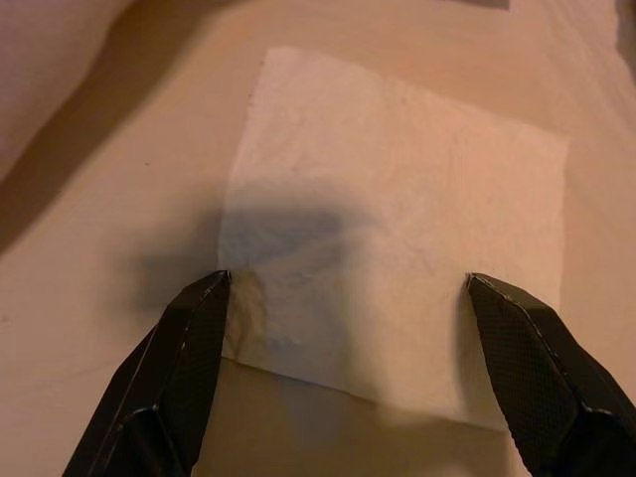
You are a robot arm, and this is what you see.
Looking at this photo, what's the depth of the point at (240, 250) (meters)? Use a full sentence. The range from the camera to the point at (240, 250) is 0.103 m.
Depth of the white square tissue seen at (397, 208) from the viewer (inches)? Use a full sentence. The distance between the lens and the white square tissue seen at (397, 208) is 4.3 in.
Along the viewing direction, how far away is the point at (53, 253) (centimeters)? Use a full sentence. Relative to the camera, the point at (53, 253) sits at a depth of 9.7 cm.
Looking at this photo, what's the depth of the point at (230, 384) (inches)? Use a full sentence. The point at (230, 384) has a depth from the camera of 3.8 in.
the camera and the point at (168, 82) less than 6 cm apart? no
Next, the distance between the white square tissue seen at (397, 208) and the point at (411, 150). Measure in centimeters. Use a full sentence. The direct distance between the white square tissue seen at (397, 208) and the point at (411, 150) works out to 1.9 cm.
